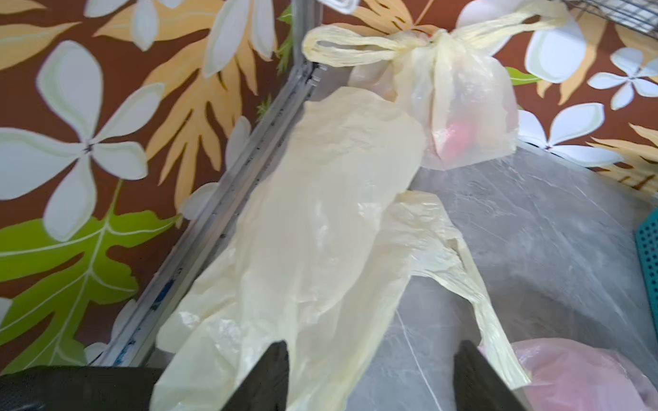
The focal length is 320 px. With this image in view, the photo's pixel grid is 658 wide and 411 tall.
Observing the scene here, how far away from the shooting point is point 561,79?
0.433 m

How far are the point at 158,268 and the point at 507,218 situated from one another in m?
0.491

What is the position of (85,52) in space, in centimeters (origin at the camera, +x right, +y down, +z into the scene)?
(-16.4, -9.9, 23.5)

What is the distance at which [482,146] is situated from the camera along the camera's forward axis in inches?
18.42

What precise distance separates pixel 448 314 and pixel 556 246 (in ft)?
0.675

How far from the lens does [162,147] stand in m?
0.353

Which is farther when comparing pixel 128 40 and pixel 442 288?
pixel 442 288

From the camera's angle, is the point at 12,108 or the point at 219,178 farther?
the point at 219,178

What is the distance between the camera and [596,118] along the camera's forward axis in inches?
17.94

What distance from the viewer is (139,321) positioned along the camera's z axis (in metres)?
0.434

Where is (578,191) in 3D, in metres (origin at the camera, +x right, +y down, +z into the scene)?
(0.421, -0.021, 0.490)

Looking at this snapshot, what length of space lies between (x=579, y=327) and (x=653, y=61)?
0.348 metres

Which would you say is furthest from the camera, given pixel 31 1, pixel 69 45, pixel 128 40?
pixel 128 40

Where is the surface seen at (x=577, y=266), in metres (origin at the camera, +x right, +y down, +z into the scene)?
(0.369, 0.085, 0.439)

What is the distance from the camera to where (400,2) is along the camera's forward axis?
0.448m

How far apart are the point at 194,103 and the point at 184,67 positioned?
1.74 inches

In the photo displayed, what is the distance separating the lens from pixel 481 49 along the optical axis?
37.9 centimetres

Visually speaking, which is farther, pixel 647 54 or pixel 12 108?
pixel 647 54

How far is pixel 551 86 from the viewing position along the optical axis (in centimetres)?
44.7

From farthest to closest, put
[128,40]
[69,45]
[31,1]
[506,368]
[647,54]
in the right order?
[647,54] > [506,368] > [128,40] > [69,45] > [31,1]

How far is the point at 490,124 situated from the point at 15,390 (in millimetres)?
482

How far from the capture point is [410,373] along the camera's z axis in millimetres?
380

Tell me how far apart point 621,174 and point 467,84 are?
0.392m
